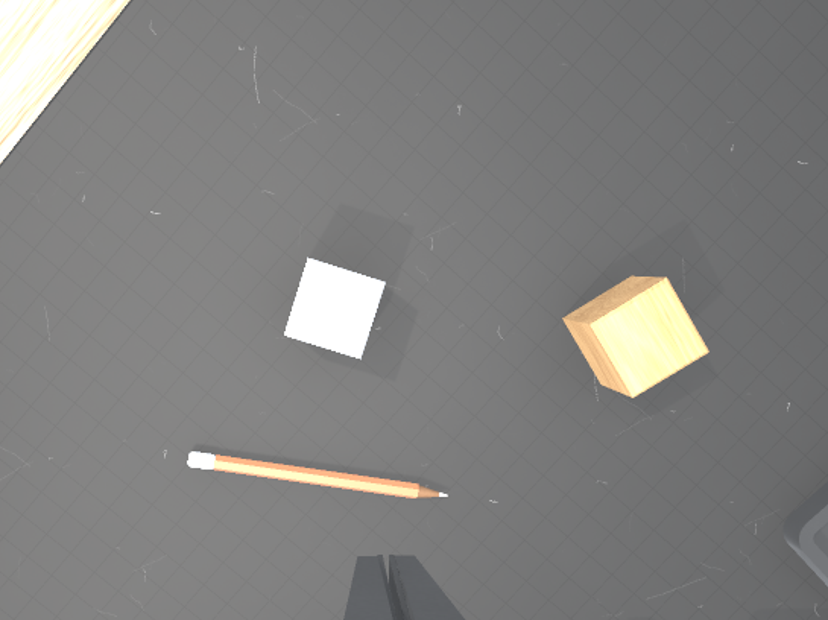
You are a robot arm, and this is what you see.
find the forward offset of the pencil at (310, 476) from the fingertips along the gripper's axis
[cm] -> About 21.8 centimetres.
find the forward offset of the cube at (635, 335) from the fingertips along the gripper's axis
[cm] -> About 19.0 centimetres.
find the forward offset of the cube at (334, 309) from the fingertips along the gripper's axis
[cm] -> About 19.2 centimetres.
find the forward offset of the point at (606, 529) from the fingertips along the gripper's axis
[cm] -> About 22.6 centimetres.
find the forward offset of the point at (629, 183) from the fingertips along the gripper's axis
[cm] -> About 22.8 centimetres.
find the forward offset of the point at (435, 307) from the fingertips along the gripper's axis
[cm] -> About 22.6 centimetres.
